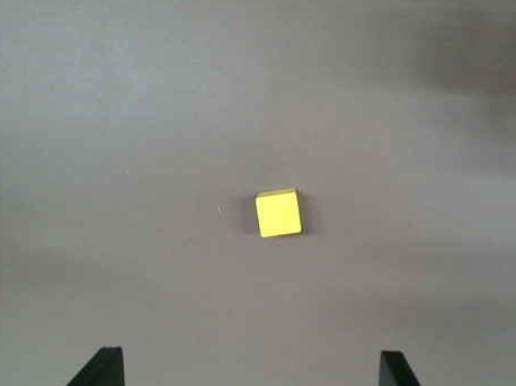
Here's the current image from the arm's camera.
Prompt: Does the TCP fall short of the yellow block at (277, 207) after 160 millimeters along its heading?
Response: Yep.

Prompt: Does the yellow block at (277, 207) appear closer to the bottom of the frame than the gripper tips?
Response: Nope.

